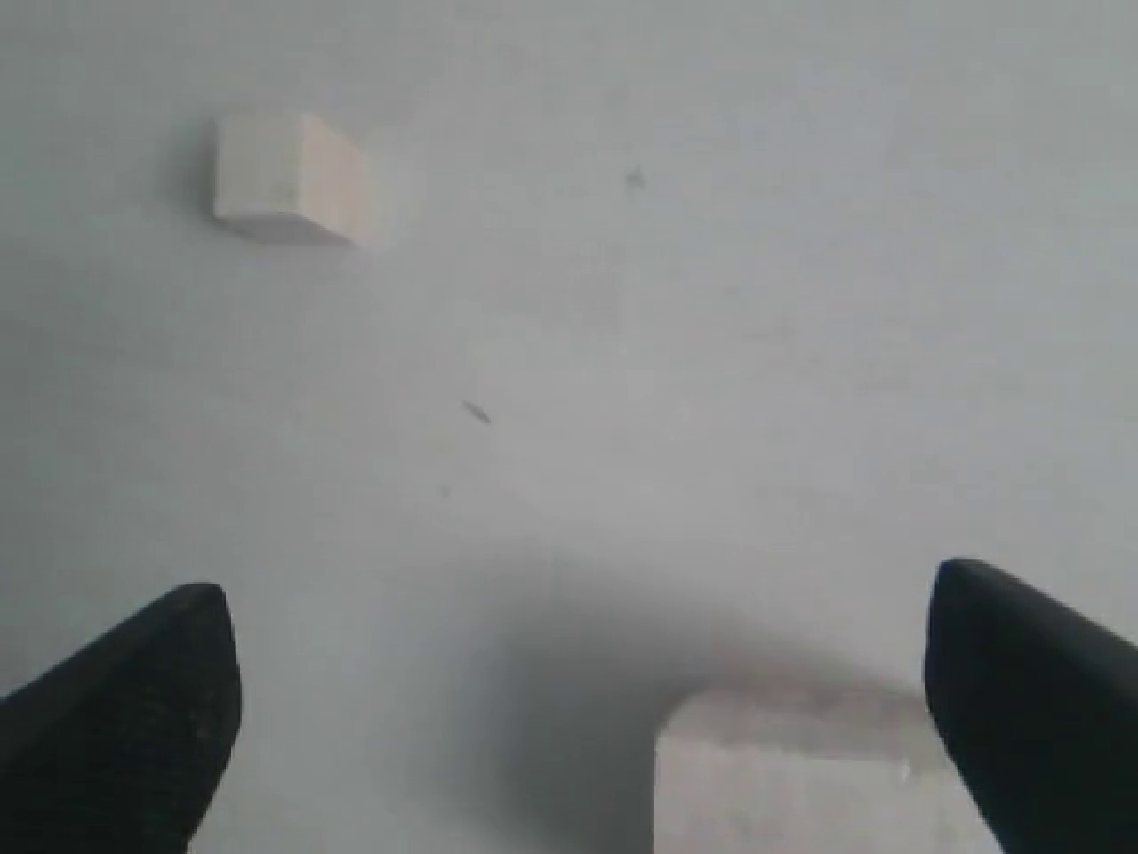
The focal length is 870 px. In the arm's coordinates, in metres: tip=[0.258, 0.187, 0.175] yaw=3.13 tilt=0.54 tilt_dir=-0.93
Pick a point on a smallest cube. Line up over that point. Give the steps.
Smallest cube: at (290, 177)
Where the gripper would land: (755, 528)
Gap right in the picture ~ -0.177 m
Gap up in the picture ~ 0.132 m
Picture right, in the arm's axes = (cos(yaw), sin(yaw)) = (cos(3.13), sin(3.13)) = (-1.000, 0.012)
Picture up, in the arm's axes = (-sin(yaw), cos(yaw)) = (-0.012, -1.000)
Move = gap right * picture right + gap up * picture up = -0.177 * (-1.000, 0.012) + 0.132 * (-0.012, -1.000) = (0.175, -0.134) m
Goal = tip + move = (0.258, 0.187) + (0.175, -0.134) = (0.433, 0.053) m
Length of the move = sqrt(0.175**2 + (-0.134)**2) = 0.220 m
Lined up before the move (within 0.02 m)? 0.220 >= 0.02, so no
